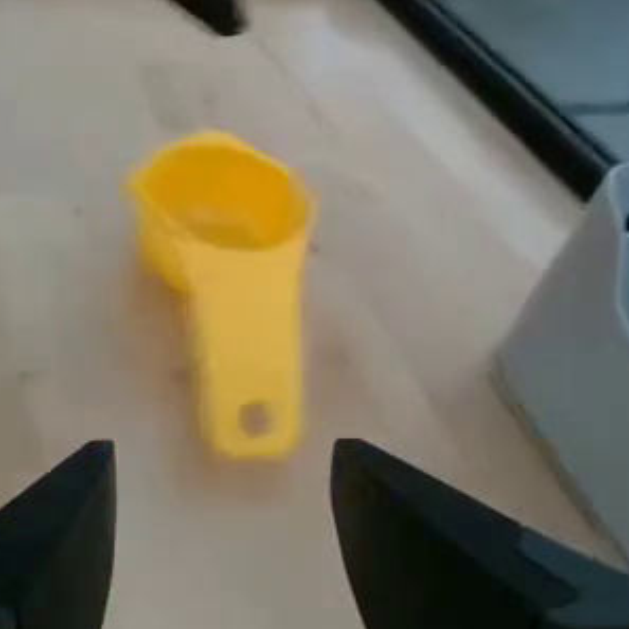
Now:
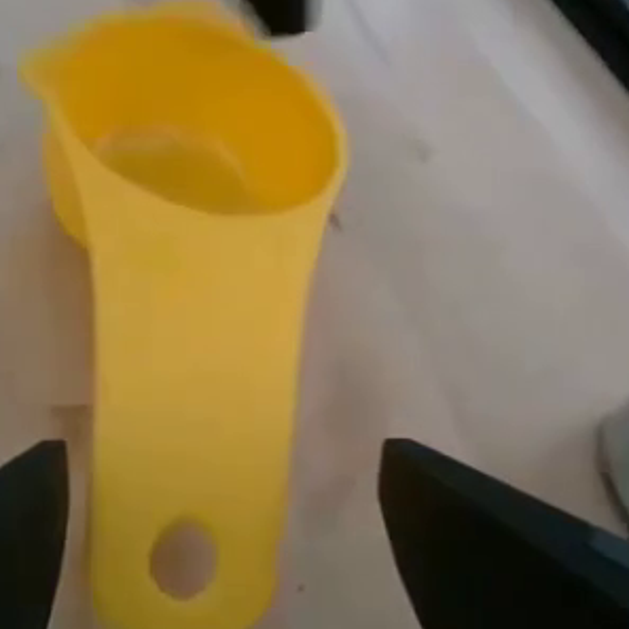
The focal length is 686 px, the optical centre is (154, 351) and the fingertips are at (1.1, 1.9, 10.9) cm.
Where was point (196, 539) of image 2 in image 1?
[260, 408]
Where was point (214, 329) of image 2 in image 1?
[255, 309]
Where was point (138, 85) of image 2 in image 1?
[188, 184]
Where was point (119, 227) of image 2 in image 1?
[199, 265]
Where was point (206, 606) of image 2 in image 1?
[270, 439]
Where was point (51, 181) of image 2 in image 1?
[143, 244]
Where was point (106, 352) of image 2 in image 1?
[202, 327]
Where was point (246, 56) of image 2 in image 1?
[250, 161]
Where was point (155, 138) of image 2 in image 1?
[204, 213]
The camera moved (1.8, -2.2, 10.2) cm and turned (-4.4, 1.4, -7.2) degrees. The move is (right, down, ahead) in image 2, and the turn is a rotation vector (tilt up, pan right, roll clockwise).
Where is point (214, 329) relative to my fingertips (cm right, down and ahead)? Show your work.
In image 1: (255, 309)
Lens distortion: small
Corrected for the turn = (255, 309) rotated by (4.4, -1.4, 7.2) degrees = (246, 268)
Shift in y = 268 - 329 = -61 px
Pixels from centre = 268 - 351 = -83 px
Depth = (focal length × move down - pixels from centre × move ahead) / shift = (686 × (-2.2) - (-83) × 10.2) / (-61) = (-1509.2 - (-846.6)) / (-61) = -662.6 / (-61) = 10.9 cm
Right of the camera = (x - centre x) × depth / focal length = (214 - 154) × 10.9 / 686 = 1.0 cm
Down from the camera = (y - centre y) × depth / focal length = (329 - 351) × 10.9 / 686 = -0.3 cm
From the fingertips = (right, down, depth) - fingertips = (1.0, -0.3, 10.9) - (1.1, 1.9, 10.9) = (-0.1, -2.2, 0.0) cm
Between the fingers? no
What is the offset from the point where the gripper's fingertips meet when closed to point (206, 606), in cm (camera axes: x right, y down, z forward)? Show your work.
In image 1: (270, 439)
Lens distortion: small
Corrected for the turn = (270, 439) rotated by (4.4, -1.4, 7.2) degrees = (244, 398)
Shift in y = 398 - 606 = -208 px
Pixels from centre = 398 - 351 = 47 px
Depth = (focal length × move down - pixels from centre × move ahead) / shift = (686 × (-2.2) - 47 × 10.2) / (-208) = (-1509.2 - 479.4) / (-208) = -1988.6 / (-208) = 9.6 cm
Right of the camera = (x - centre x) × depth / focal length = (206 - 154) × 9.6 / 686 = 0.7 cm
Down from the camera = (y - centre y) × depth / focal length = (606 - 351) × 9.6 / 686 = 3.6 cm
From the fingertips = (right, down, depth) - fingertips = (0.7, 3.6, 9.6) - (1.1, 1.9, 10.9) = (-0.4, 1.7, -1.3) cm
Between the fingers? maybe
